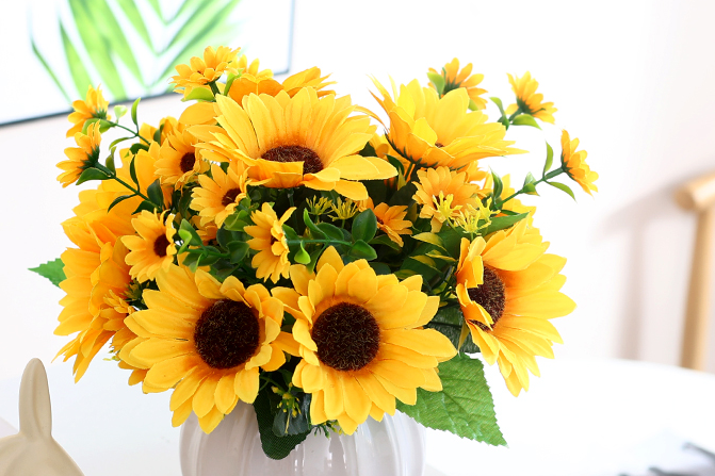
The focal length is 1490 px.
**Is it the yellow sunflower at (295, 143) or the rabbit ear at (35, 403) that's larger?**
the yellow sunflower

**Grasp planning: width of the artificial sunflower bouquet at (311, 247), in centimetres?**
approx. 25.1 centimeters

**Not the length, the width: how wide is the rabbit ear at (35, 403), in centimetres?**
approx. 1.6 centimeters

